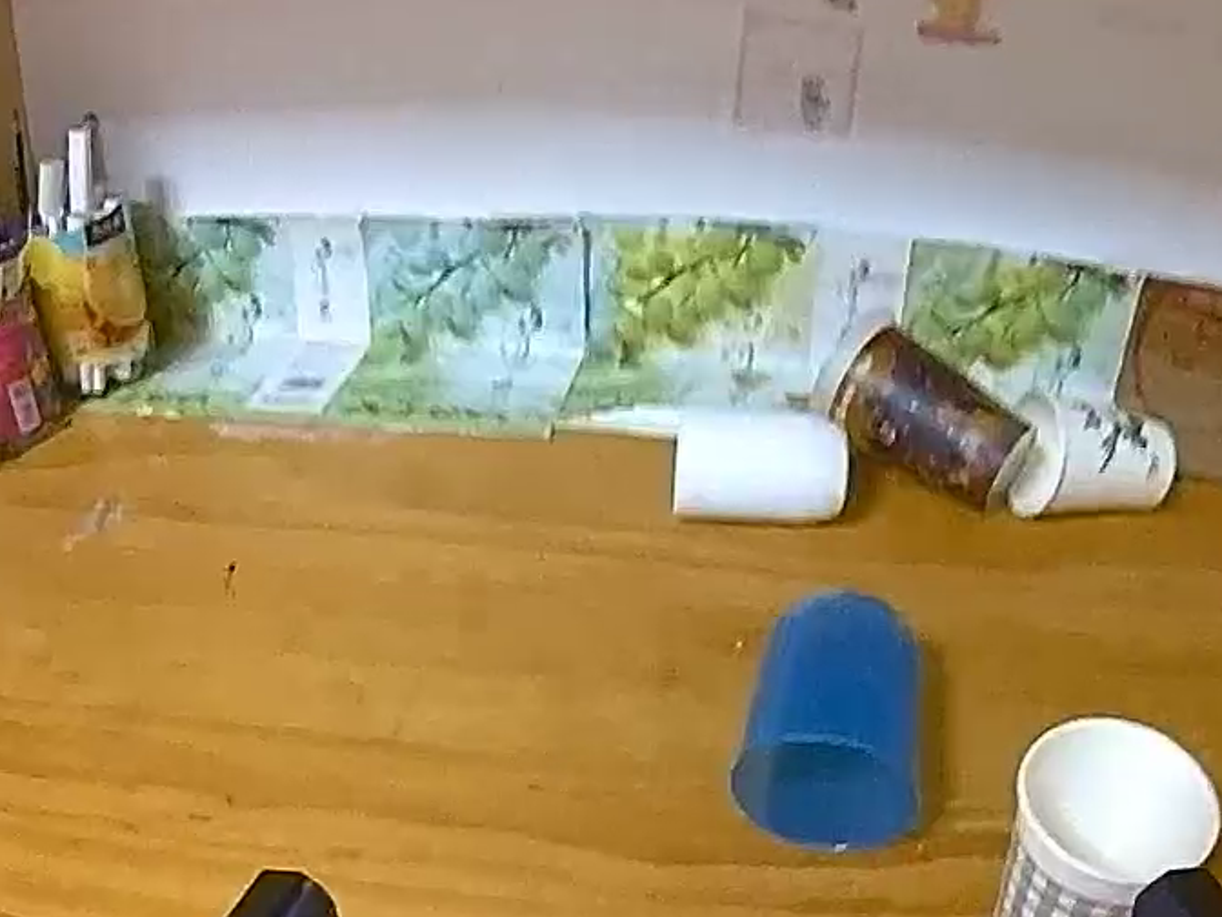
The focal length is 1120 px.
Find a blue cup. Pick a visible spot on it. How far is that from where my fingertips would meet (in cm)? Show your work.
Where the fingertips would meet: at (719, 872), depth ≈ 13.1 cm
Blue cup: at (826, 774), depth ≈ 41.8 cm
Ahead = object depth - fingertip depth = 41.8 - 13.1 = 28.7 cm
Right of the fingertips ≈ 4.0 cm
Down from the fingertips ≈ 3.8 cm
Distance = sqrt(ahead^2 + right^2 + down^2) = sqrt(28.7^2 + 4.0^2 + 3.8^2) = 29.2 cm
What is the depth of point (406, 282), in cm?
72.3
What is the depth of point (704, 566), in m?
0.575
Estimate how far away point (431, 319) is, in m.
0.739
